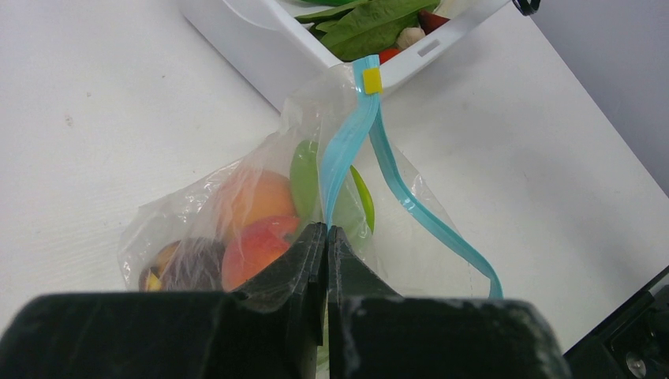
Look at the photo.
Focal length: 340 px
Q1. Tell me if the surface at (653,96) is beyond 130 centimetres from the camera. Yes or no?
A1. no

